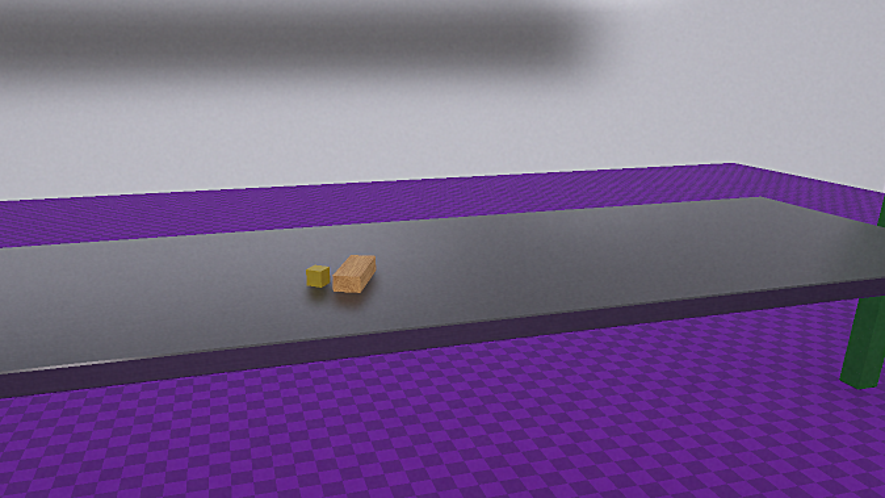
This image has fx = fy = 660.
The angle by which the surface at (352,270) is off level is 1 degree.
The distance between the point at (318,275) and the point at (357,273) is 5.5 cm.
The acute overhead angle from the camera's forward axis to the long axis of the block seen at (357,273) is 6 degrees.
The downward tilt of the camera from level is 16 degrees.
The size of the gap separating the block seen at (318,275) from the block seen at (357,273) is 1.4 cm.
